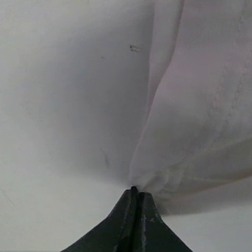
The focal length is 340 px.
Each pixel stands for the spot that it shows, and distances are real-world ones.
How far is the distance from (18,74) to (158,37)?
56 millimetres

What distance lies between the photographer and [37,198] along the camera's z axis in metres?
0.170

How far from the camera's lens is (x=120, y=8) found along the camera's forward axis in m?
0.114

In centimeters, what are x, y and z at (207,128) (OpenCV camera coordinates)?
(3.2, 0.1, 12.7)

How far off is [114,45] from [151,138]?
3.9 cm

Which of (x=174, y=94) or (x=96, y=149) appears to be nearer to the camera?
(x=174, y=94)

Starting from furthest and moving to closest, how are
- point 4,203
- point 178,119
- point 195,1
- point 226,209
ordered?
point 4,203
point 226,209
point 178,119
point 195,1

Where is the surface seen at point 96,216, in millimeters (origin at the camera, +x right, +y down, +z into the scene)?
(-15, 47, 170)

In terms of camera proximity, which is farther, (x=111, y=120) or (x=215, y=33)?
(x=111, y=120)

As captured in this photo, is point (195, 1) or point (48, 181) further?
point (48, 181)

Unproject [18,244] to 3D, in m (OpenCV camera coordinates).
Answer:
(-0.063, 0.069, 0.194)

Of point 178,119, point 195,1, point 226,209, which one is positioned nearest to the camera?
point 195,1

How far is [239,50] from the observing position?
0.112 meters

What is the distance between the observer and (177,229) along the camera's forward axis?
16.6cm

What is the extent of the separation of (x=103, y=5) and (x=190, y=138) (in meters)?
0.058

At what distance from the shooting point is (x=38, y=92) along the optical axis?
0.448 ft

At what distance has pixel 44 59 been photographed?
12.8cm

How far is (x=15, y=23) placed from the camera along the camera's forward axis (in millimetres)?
123

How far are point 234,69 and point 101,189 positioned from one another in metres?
0.083

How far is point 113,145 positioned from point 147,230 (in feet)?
0.184

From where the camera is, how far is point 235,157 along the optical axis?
13.5 cm

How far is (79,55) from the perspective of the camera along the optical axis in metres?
0.125

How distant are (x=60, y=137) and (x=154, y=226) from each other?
65 mm
